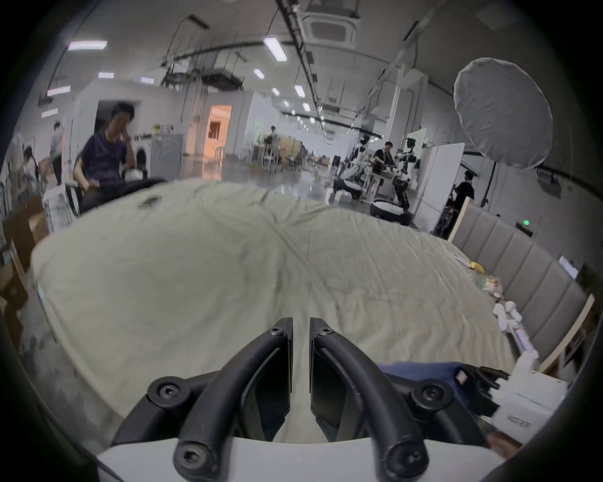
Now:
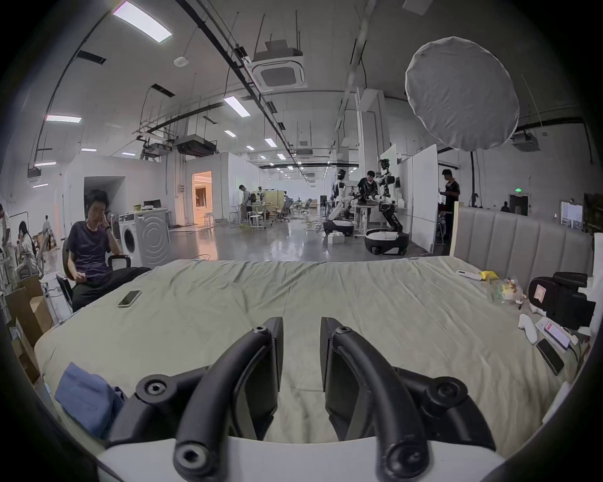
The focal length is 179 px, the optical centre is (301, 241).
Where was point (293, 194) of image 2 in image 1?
[308, 146]
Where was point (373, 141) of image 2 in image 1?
[404, 119]
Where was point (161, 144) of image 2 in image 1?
[185, 73]
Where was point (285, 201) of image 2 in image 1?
[299, 151]
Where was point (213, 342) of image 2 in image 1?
[247, 241]
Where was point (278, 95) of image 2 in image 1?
[319, 48]
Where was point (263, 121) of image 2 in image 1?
[297, 69]
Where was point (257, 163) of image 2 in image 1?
[279, 108]
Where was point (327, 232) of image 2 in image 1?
[335, 190]
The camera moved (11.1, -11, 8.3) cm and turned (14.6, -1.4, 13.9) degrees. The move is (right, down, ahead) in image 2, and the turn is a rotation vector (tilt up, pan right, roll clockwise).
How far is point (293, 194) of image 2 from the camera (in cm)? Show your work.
In image 1: (308, 146)
Lens distortion: too large to triangulate
Depth by eye ≈ 717.9 cm
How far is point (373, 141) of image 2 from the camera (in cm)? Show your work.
In image 1: (404, 119)
Lens distortion: too large to triangulate
Depth by eye ≈ 519.8 cm
